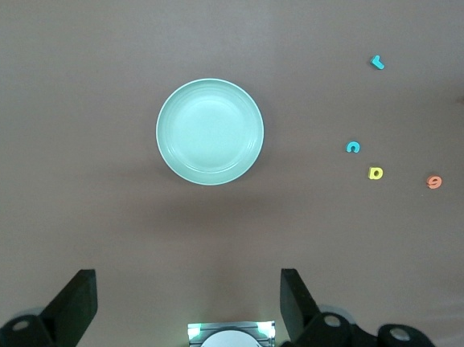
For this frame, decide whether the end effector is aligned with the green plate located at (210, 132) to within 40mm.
no
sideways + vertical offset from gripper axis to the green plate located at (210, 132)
right by 1.2cm, up by 7.3cm
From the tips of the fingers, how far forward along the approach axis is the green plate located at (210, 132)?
43.0cm
